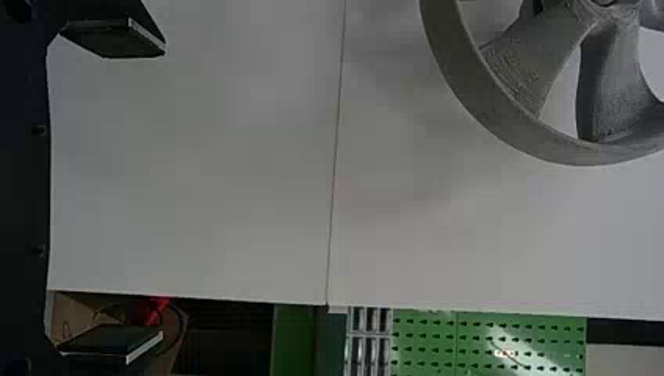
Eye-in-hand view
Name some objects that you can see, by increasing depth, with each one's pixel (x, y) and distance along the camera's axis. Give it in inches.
1. gray spoked wheel: [505, 82]; 10.6 in
2. cardboard box: [72, 314]; 24.8 in
3. green perforated panel: [425, 343]; 47.8 in

